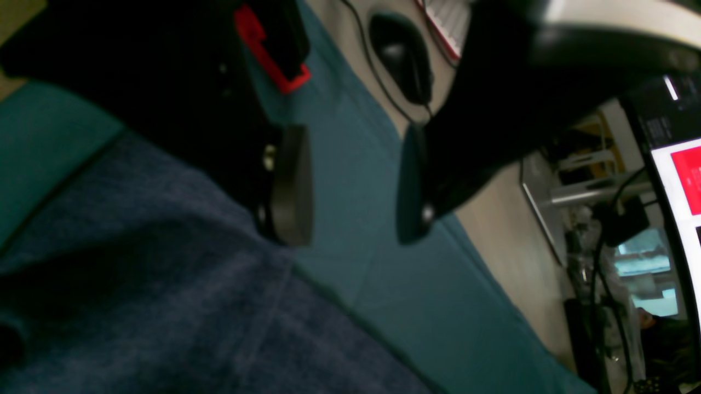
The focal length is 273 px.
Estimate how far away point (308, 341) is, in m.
0.156
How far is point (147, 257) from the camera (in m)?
0.115
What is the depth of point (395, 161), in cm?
27.6
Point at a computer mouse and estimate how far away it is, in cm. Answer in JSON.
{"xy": [402, 55], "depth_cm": 29.2}
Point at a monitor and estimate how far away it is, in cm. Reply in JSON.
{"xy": [679, 181], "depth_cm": 49.2}
